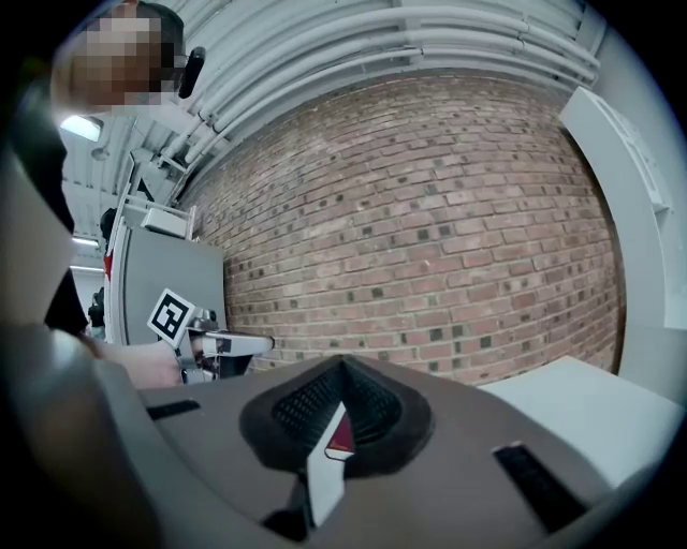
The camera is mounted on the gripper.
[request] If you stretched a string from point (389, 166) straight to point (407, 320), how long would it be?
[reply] 0.611 m
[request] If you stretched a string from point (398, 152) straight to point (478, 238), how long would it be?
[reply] 0.476 m
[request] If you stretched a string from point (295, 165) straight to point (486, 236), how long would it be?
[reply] 0.934 m
